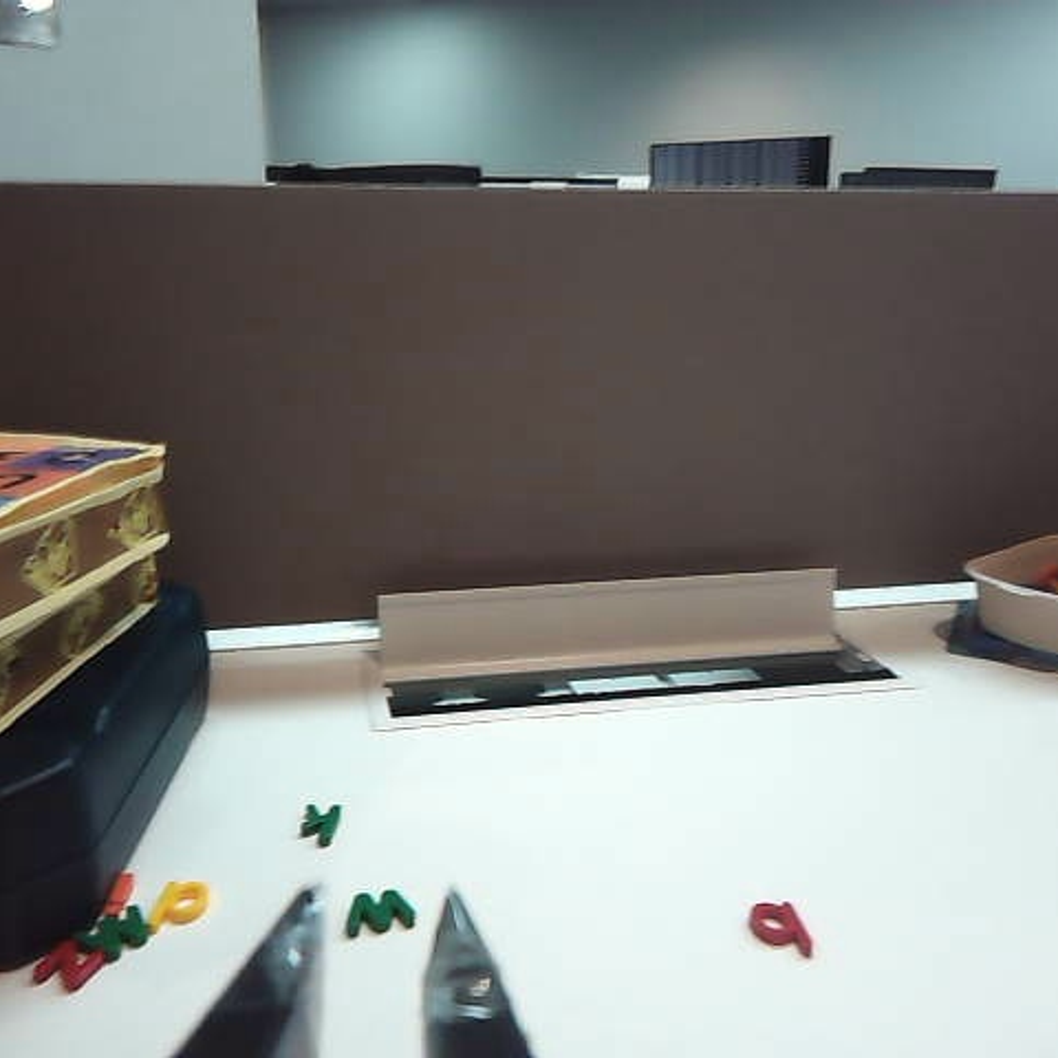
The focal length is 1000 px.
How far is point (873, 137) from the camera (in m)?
3.537
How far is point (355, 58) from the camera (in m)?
3.407
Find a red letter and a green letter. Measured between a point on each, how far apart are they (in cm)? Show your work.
Red letter: pixel (781, 929), depth ≈ 46.2 cm
Green letter: pixel (380, 909), depth ≈ 47.4 cm
Gap across the image ≈ 18.6 cm
Depth gap = 47.4 − 46.2 = 1.2 cm
Distance = √(gap across the image² + depth gap²) = √(18.6² + 1.2²) = 18.6 cm
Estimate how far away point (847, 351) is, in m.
0.774
